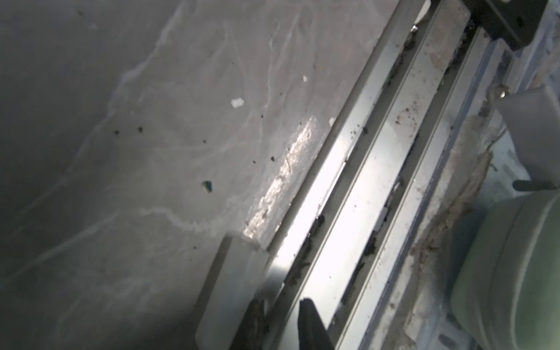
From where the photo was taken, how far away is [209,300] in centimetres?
9.8

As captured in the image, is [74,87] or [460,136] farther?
[460,136]

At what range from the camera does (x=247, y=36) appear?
0.338ft

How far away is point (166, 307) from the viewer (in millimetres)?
94

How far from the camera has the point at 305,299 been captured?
0.312 feet

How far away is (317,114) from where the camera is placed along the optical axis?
0.113m

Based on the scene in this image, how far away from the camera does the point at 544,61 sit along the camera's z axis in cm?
16.0

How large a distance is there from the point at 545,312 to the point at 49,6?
7.85 inches

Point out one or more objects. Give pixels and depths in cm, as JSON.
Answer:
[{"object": "whitish translucent cap", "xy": [225, 294], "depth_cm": 9.8}, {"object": "aluminium rail", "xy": [365, 177], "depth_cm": 11.9}]

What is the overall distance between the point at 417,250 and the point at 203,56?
0.130 metres

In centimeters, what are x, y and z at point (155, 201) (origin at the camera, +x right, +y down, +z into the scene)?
(-4.5, 0.9, 9.3)

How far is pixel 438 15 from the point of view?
13.4 cm

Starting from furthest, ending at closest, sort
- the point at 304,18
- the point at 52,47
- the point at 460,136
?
the point at 460,136
the point at 304,18
the point at 52,47

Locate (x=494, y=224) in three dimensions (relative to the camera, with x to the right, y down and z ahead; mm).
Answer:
(105, 23, 122)

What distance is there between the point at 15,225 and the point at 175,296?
5.4 cm

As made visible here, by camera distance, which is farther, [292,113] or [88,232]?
[292,113]

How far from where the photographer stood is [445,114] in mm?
135

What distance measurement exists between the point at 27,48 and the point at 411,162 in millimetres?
161
